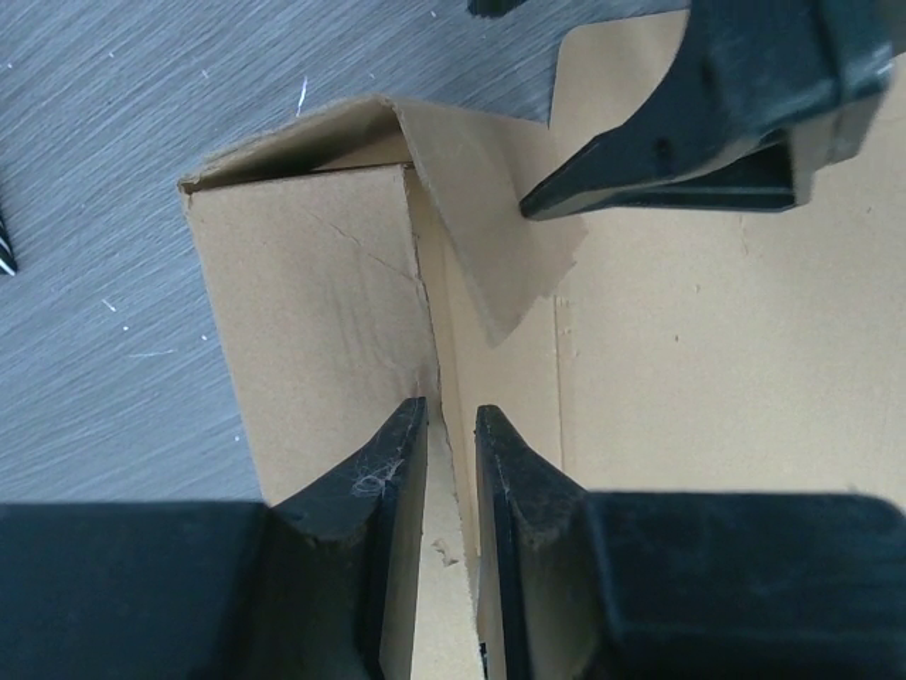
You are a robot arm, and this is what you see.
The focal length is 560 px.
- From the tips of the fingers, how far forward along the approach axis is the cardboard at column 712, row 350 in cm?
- Approx. 11 cm
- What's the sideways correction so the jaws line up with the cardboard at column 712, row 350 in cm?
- Right: 15 cm
